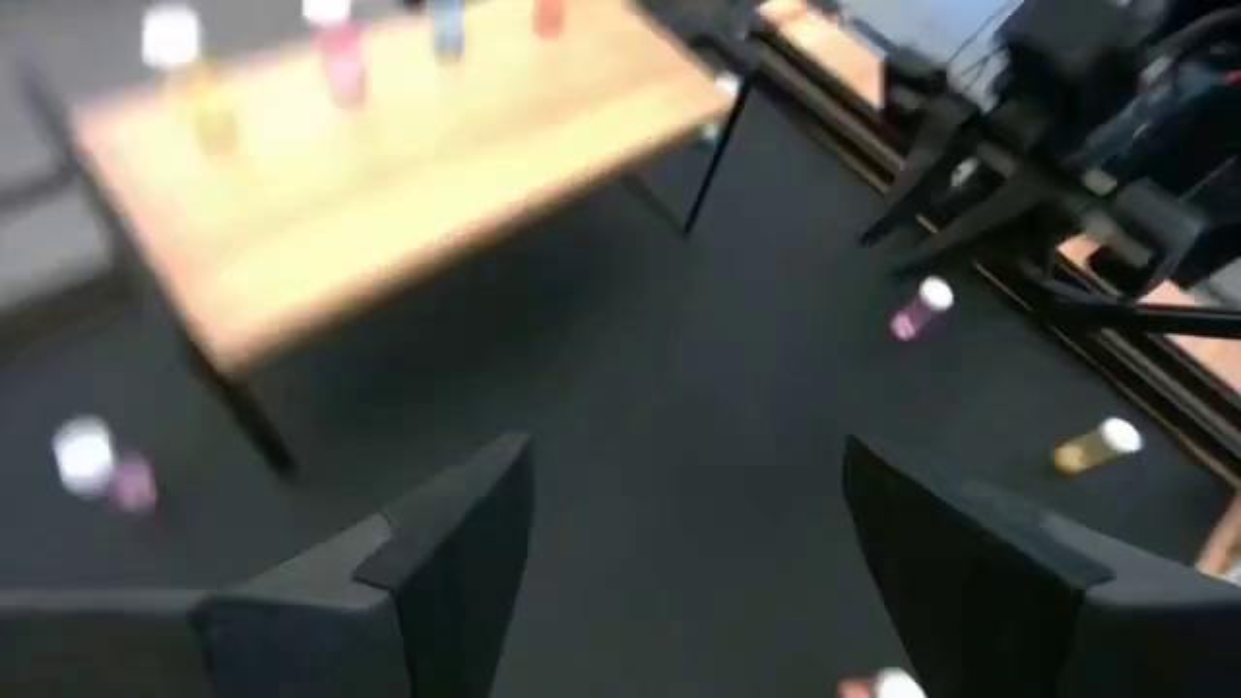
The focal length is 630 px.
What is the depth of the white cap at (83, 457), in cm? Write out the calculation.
Real span ≈ 3.6 cm
Opposite edges: (56, 464), (113, 450)
Span in pixels = sqrt((113 - 56)^2 + (464 - 450)^2) = 59 px
Depth = focal length * real span / span in pixels = 630 * 3.6 / 59 = 38.4 cm
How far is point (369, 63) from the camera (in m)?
0.433
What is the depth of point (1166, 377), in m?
0.606
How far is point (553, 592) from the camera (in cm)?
43.0
